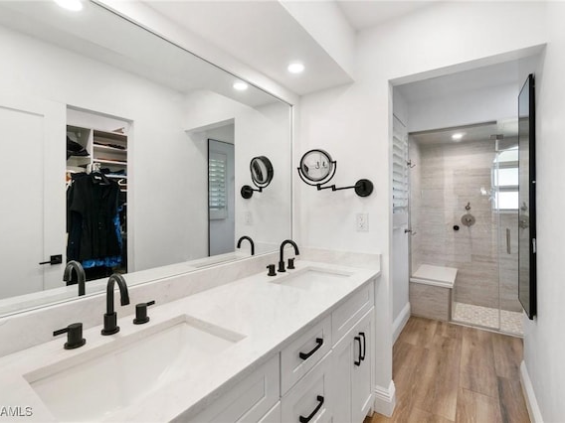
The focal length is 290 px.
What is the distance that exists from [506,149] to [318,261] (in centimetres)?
212

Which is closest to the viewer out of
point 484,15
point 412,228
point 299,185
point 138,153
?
point 138,153

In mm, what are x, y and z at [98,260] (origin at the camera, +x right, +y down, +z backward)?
(-739, 198, -1146)

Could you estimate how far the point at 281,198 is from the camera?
209 centimetres

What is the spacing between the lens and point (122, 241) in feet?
4.09

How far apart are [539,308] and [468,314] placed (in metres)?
1.84

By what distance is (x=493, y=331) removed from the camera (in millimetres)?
2821

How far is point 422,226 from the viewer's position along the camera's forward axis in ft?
12.6

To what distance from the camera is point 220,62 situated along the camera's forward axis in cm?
155

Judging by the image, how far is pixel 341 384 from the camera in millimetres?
1359

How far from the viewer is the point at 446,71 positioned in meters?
1.69

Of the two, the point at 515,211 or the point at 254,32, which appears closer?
the point at 254,32

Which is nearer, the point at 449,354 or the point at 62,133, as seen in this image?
the point at 62,133

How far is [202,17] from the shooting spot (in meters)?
1.28

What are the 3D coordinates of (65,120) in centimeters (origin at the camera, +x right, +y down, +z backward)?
(-81, -34, -106)

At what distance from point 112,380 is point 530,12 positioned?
7.83 feet

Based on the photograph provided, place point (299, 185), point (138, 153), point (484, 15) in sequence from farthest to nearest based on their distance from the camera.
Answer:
1. point (299, 185)
2. point (484, 15)
3. point (138, 153)

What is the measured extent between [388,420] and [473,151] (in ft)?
10.4

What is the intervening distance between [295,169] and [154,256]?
3.92 feet

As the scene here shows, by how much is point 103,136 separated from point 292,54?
105 cm

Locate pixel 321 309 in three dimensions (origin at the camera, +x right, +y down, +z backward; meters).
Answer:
(0.16, 0.41, -1.19)

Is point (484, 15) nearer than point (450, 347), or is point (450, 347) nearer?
point (484, 15)

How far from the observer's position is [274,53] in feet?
5.16
